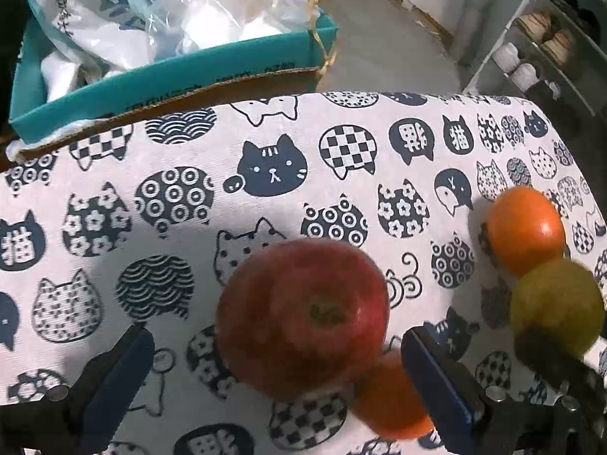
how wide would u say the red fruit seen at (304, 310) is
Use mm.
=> approximately 65mm
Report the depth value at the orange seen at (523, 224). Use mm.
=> approximately 141mm
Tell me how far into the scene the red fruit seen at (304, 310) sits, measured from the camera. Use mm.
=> approximately 96mm
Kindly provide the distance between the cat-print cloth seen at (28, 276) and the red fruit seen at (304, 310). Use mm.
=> approximately 144mm
